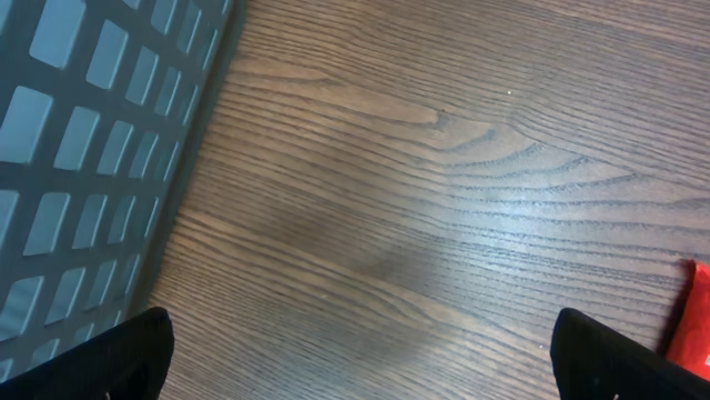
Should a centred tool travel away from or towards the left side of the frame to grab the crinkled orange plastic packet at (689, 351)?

Away from.

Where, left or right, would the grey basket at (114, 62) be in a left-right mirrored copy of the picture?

Right.

